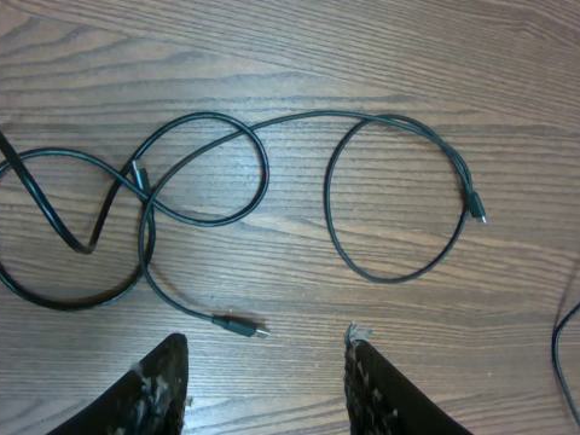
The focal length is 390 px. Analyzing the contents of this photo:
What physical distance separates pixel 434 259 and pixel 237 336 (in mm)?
200

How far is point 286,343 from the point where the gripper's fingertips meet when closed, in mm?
265

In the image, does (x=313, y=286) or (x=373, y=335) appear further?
(x=373, y=335)

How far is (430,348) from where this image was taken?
0.394 meters

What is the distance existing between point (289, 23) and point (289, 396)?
323mm

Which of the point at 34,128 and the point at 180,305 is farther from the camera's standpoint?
the point at 180,305

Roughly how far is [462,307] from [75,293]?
1.163 feet

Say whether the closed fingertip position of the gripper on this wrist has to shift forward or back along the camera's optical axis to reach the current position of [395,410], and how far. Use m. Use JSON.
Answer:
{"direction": "back", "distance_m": 0.033}

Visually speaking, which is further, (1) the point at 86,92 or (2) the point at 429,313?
(2) the point at 429,313

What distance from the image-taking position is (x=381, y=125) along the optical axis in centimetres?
35.1

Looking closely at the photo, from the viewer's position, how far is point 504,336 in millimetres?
419

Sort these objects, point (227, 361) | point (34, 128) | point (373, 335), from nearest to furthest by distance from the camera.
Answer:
point (34, 128) < point (227, 361) < point (373, 335)

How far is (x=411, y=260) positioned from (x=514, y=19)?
0.814 feet

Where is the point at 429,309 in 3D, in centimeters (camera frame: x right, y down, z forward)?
(13.6, 9.0, 38.8)

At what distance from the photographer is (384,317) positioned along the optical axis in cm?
37.4

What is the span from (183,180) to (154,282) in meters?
0.082

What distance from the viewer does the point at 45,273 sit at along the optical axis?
11.22 inches

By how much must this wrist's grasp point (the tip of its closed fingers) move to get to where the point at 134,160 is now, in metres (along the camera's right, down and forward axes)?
(-0.112, -0.077, 0.195)

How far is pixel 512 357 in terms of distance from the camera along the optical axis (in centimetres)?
42.6

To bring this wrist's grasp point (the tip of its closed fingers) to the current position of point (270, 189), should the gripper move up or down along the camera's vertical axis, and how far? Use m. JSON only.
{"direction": "up", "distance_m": 0.058}

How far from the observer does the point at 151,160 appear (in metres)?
0.298

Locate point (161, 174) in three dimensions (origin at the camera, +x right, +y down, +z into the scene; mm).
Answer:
(-101, -33, 302)

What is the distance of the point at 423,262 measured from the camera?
379 millimetres

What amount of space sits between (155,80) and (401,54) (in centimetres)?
21.2

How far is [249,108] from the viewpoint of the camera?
31.6 cm

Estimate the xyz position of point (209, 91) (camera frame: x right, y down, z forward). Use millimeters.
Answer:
(-63, -99, 305)

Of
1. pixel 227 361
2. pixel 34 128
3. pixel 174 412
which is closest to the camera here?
pixel 174 412
